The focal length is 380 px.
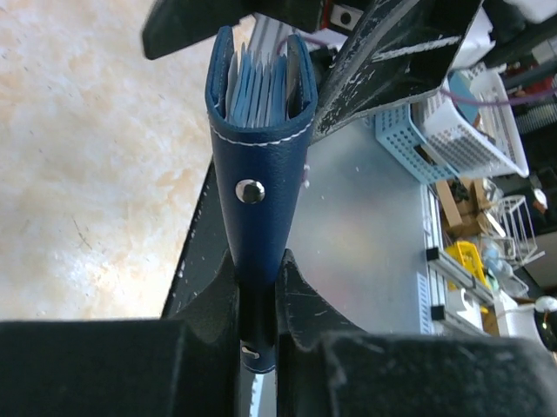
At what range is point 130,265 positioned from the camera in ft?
1.12

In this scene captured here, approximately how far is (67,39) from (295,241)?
0.35m

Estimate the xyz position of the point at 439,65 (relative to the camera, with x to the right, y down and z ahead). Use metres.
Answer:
(0.068, -0.060, 0.161)

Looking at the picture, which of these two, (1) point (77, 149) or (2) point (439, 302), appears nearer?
(1) point (77, 149)

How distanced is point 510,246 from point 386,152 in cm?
280.7

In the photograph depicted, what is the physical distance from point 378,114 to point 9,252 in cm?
72.8

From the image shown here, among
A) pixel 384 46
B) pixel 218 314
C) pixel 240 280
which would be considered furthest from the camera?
pixel 384 46

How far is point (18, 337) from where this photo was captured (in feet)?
0.11

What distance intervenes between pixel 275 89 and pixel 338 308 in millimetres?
55

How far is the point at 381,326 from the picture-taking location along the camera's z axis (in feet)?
1.93

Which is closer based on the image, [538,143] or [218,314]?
[218,314]

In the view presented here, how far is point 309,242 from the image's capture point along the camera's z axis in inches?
20.92

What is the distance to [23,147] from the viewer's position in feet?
1.01

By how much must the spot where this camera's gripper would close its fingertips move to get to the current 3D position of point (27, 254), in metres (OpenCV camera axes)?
(-0.191, 0.017, 0.136)

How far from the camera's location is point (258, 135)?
0.261 ft

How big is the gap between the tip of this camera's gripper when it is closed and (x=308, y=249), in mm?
382

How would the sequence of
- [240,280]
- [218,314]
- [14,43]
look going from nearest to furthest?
[218,314], [240,280], [14,43]

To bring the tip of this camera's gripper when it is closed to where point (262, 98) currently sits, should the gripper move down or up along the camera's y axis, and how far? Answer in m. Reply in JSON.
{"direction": "up", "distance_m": 0.046}

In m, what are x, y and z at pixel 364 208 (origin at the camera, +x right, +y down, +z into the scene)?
(0.150, 0.001, 0.672)

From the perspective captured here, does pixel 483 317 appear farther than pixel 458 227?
No

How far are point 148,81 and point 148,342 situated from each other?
444 millimetres

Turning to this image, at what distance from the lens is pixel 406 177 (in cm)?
85.0

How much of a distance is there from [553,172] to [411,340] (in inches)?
233.75

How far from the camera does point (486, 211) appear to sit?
3.01 metres

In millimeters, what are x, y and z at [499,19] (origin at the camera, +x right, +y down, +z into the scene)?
(245, -210, 425)

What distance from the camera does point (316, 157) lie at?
24.39 inches

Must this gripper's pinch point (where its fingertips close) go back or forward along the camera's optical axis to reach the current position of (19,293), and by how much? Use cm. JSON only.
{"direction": "forward", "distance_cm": 12.4}
